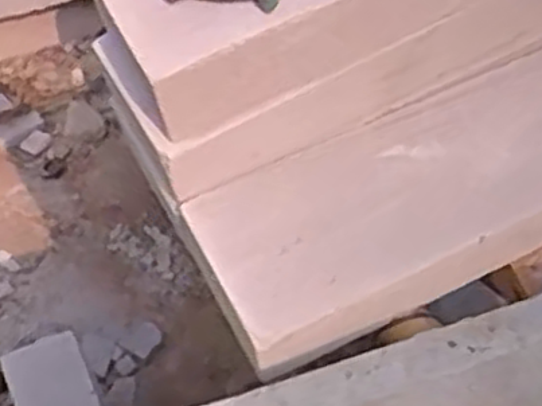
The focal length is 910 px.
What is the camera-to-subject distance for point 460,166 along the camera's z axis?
99.0cm

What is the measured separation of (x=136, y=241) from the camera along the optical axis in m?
2.858

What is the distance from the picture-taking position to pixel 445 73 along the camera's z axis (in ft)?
3.369

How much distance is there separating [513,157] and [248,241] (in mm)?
307

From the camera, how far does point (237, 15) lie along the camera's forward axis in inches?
35.41

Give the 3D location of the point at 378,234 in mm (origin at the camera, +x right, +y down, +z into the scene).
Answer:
(114, 34, 958)

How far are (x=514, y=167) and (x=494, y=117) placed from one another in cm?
7.4

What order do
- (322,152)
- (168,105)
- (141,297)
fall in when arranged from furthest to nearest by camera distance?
1. (141,297)
2. (322,152)
3. (168,105)

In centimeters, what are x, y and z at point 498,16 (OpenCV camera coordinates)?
(25.5, -20.9, 101.1)

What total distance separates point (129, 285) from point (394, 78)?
1.868 meters

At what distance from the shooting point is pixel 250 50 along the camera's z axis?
2.988 feet

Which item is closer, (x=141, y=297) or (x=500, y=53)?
(x=500, y=53)

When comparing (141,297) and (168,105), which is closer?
(168,105)

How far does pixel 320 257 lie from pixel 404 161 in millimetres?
145

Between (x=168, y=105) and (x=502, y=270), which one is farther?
(x=502, y=270)

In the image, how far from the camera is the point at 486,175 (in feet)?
3.224

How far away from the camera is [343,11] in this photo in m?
0.903

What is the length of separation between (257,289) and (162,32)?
274 mm

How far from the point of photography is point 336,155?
3.294 ft

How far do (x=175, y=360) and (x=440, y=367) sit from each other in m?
1.780

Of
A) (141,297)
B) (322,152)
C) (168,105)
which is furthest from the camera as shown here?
(141,297)

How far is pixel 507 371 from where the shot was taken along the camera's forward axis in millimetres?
873

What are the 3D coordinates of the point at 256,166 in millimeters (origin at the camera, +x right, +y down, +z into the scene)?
(-16, -40, 999)
